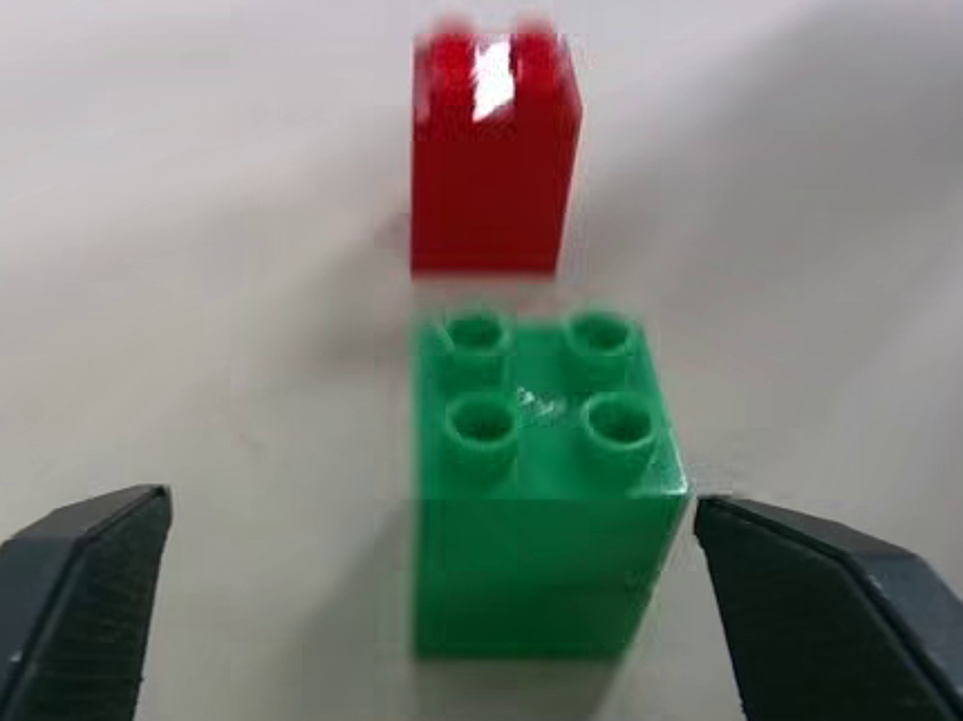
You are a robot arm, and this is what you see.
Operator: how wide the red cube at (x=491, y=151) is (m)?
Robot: 0.035
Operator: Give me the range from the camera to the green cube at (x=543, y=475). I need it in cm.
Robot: 11.2
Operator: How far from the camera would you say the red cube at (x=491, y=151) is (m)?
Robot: 0.185
